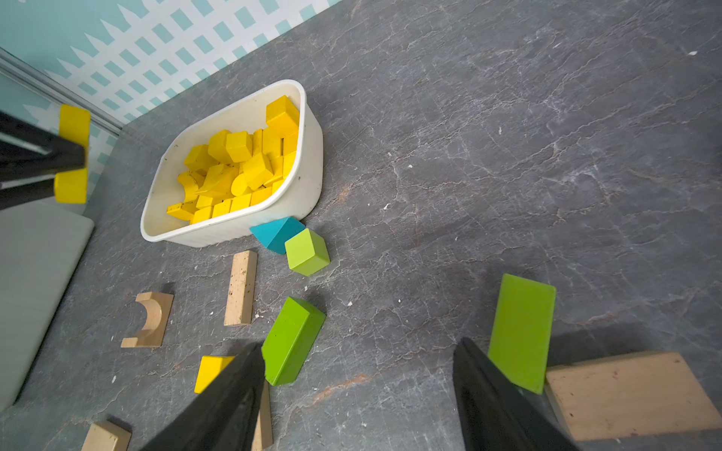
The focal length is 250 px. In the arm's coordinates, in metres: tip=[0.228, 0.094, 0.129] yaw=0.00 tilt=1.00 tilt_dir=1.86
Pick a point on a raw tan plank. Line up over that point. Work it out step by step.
Raw tan plank: at (239, 306)
Spot straight below the gripper: (421, 361)
Error right in the image ≈ -0.184 m
Error up in the image ≈ 0.047 m
Image right, in the arm's axes = (cos(yaw), sin(yaw)) = (cos(0.00), sin(0.00)) = (1.000, 0.000)
Image up, in the arm's axes = (-sin(yaw), cos(yaw)) = (0.000, 1.000)
Move = error right × image right + error up × image up = -0.184 × (1.000, 0.000) + 0.047 × (0.000, 1.000) = (-0.184, 0.047) m
Target = tip + move = (0.228, 0.094) + (-0.184, 0.047) = (0.044, 0.141) m
Length of the move = √((-0.184)² + 0.047²) = 0.190 m
Lined up to begin with (within 0.02 m)? 0.190 ≥ 0.02, so no
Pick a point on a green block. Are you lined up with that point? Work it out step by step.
Green block: at (525, 306)
Spot straight below the gripper: (421, 361)
Error right in the image ≈ 0.073 m
Error up in the image ≈ 0.029 m
Image right, in the arm's axes = (cos(yaw), sin(yaw)) = (cos(0.00), sin(0.00)) = (1.000, 0.000)
Image up, in the arm's axes = (-sin(yaw), cos(yaw)) = (0.000, 1.000)
Move = error right × image right + error up × image up = 0.073 × (1.000, 0.000) + 0.029 × (0.000, 1.000) = (0.073, 0.029) m
Target = tip + move = (0.228, 0.094) + (0.073, 0.029) = (0.301, 0.123) m
Length of the move = √(0.073² + 0.029²) = 0.079 m
Lined up (within 0.02 m)? 0.079 ≥ 0.02, so no
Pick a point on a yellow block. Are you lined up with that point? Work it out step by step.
Yellow block: at (282, 113)
Spot straight below the gripper: (421, 361)
Error right in the image ≈ -0.122 m
Error up in the image ≈ 0.239 m
Image right, in the arm's axes = (cos(yaw), sin(yaw)) = (cos(0.00), sin(0.00)) = (1.000, 0.000)
Image up, in the arm's axes = (-sin(yaw), cos(yaw)) = (0.000, 1.000)
Move = error right × image right + error up × image up = -0.122 × (1.000, 0.000) + 0.239 × (0.000, 1.000) = (-0.122, 0.239) m
Target = tip + move = (0.228, 0.094) + (-0.122, 0.239) = (0.106, 0.333) m
Length of the move = √((-0.122)² + 0.239²) = 0.268 m
Lined up (within 0.02 m)? 0.268 ≥ 0.02, so no
